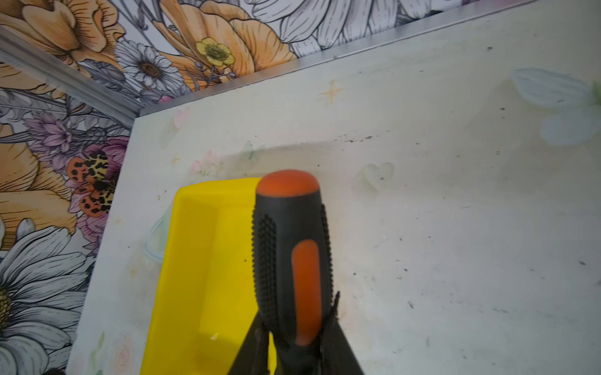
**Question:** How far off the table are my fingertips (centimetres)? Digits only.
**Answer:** 16.1

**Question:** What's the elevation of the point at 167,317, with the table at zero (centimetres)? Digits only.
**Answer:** 6.2

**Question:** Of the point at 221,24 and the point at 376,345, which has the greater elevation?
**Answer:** point at 221,24

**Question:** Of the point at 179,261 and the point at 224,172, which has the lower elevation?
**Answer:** point at 224,172

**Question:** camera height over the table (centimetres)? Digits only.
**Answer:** 25.5

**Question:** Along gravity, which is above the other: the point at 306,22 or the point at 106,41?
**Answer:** point at 106,41

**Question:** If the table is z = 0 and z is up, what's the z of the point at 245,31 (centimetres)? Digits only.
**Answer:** 5.3

